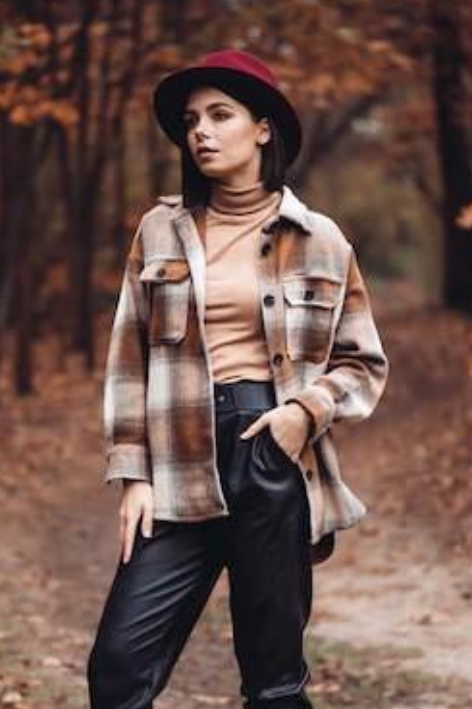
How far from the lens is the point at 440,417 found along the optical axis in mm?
14525

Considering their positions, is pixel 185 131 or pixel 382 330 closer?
pixel 185 131

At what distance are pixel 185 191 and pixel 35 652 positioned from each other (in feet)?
13.0

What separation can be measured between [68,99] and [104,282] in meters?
6.33

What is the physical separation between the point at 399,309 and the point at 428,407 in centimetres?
982

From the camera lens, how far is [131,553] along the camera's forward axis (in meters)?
3.85

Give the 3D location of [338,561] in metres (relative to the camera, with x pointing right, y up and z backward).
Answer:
(0.67, -1.36, -10.13)

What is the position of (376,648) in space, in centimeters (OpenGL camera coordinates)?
(73, -152, -801)

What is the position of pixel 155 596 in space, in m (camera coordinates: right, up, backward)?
(-0.20, -0.60, -3.81)

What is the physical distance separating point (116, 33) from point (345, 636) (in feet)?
29.7

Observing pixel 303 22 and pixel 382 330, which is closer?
pixel 303 22

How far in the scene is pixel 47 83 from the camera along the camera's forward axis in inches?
514

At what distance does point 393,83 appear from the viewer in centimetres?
2336

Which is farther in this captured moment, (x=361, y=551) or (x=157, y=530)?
(x=361, y=551)

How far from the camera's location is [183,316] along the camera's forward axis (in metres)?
3.87

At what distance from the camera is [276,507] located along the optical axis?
12.7ft

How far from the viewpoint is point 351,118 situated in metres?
23.5

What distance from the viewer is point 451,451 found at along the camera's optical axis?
41.1 feet

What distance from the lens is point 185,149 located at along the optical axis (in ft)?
13.6

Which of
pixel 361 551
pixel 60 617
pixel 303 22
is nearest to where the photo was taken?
pixel 60 617

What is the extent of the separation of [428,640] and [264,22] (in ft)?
25.3

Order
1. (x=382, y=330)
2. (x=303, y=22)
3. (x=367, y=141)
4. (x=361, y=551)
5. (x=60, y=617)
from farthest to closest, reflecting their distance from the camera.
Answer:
(x=367, y=141)
(x=382, y=330)
(x=303, y=22)
(x=361, y=551)
(x=60, y=617)

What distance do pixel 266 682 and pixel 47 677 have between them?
3252 millimetres
